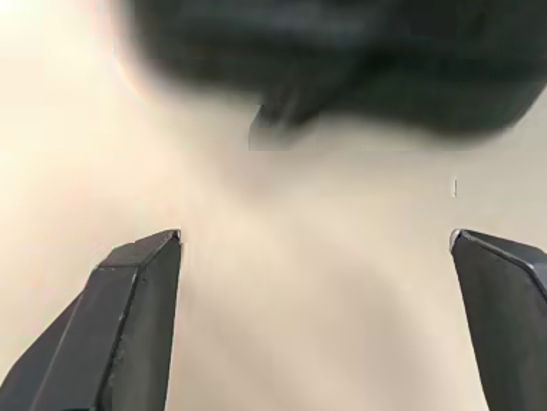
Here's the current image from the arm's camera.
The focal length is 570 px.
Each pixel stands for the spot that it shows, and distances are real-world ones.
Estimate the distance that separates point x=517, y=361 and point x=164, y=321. 5.2 cm
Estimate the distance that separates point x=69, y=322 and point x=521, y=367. 5.9 cm
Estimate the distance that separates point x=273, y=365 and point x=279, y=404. 0.9 cm
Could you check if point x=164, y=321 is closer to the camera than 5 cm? No
